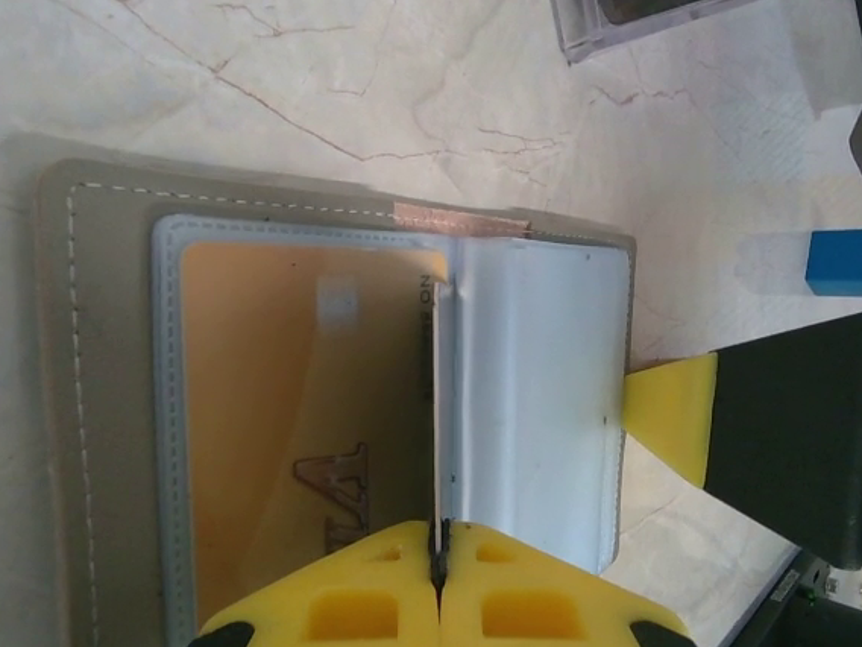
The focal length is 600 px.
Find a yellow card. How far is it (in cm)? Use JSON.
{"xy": [308, 339], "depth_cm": 10.2}
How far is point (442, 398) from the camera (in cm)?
12.3
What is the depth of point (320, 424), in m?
0.105
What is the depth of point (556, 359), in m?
0.147
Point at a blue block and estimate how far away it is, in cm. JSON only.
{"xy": [850, 261], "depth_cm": 34.5}
